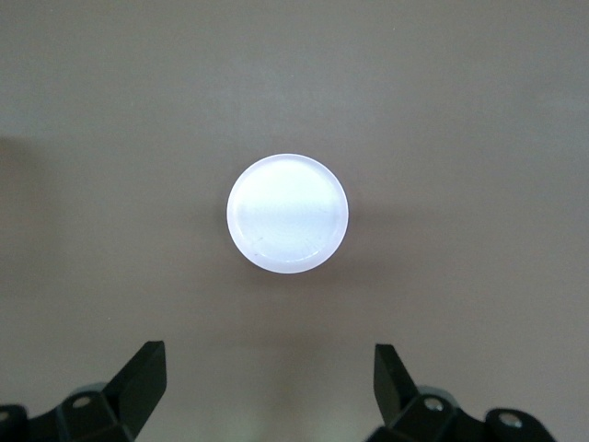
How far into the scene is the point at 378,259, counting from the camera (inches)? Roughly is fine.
Somewhere near 23in.
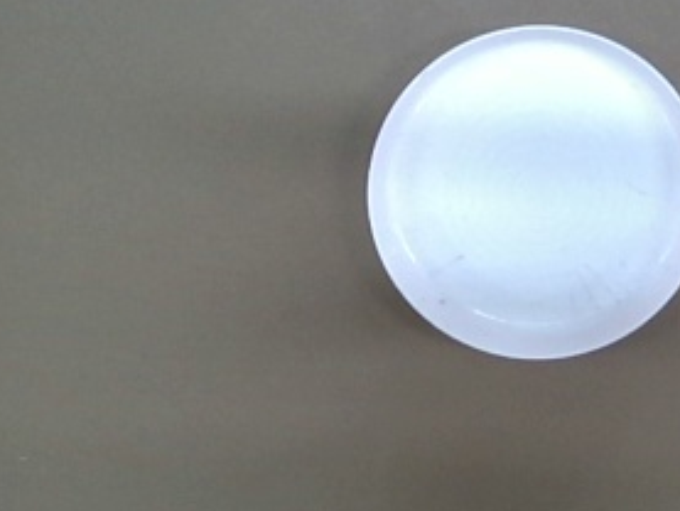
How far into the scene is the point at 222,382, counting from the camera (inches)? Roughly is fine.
Somewhere near 23in.
